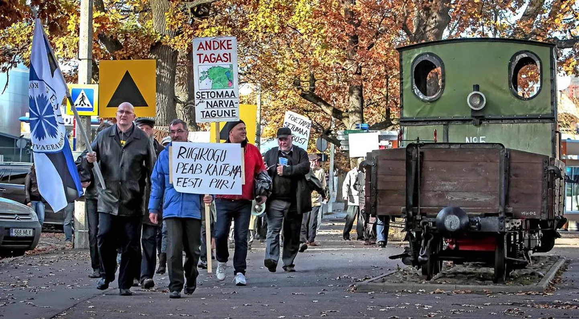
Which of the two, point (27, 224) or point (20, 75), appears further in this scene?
point (20, 75)

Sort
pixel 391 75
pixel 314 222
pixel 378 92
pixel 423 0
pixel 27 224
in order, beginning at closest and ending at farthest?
pixel 27 224 < pixel 314 222 < pixel 423 0 < pixel 391 75 < pixel 378 92

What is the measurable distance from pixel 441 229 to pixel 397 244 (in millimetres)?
10472

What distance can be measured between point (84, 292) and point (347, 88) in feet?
104

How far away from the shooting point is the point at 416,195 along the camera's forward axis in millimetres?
12180

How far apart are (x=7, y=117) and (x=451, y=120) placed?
160 feet

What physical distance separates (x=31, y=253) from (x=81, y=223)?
135 cm

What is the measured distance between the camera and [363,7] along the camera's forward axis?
31.7 meters

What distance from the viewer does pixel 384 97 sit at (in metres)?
40.9

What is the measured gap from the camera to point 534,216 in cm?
1169

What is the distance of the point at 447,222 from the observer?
11641 millimetres

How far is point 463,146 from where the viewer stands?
1208 cm

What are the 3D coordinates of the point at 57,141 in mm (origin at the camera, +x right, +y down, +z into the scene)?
(-2134, -170, 10289)

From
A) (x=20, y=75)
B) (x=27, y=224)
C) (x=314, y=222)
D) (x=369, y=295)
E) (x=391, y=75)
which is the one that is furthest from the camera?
(x=20, y=75)

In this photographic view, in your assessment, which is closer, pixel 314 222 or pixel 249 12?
pixel 314 222

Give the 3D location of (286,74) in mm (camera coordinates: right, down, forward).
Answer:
(-89, -2902, 38000)

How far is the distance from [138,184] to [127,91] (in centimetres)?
615

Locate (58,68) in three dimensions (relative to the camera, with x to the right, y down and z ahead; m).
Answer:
(-2.18, -0.85, 10.54)

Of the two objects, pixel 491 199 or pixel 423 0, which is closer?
pixel 491 199

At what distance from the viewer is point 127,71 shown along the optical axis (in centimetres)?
1705

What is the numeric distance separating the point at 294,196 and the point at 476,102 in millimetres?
3016

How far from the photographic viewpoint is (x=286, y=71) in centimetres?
3447

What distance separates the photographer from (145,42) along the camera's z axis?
2488 centimetres
